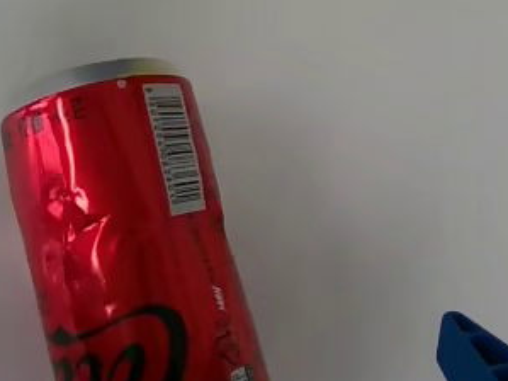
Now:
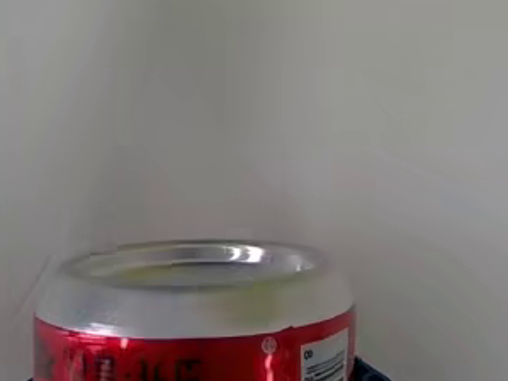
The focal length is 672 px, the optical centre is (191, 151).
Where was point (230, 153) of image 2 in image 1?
[156, 17]
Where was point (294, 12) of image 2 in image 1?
out of view
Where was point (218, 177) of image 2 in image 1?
[145, 32]
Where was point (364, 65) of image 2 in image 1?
out of view
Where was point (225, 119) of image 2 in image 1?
out of view
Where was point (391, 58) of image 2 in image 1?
out of view
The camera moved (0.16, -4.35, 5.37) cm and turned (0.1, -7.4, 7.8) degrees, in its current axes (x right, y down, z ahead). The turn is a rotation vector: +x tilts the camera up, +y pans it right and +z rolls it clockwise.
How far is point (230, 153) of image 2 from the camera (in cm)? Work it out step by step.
In image 1: (156, 17)
Lens distortion: small
Corrected for the turn = (156, 17) rotated by (-0.1, 7.4, -7.8) degrees = (225, 18)
Disparity in y = 18 - 153 = -135 px
Pixels from centre = 18 - 151 = -133 px
Depth = (focal length · move down - pixels from centre · move ahead) / disparity = (672 · (-4.35) - (-133) · 5.37) / (-135) = (-2923.2 - (-714.21)) / (-135) = -2208.99 / (-135) = 16.4 cm
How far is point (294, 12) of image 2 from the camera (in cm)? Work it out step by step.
In image 1: out of view, so can't triangulate
Estimated depth ≈ 17.2 cm
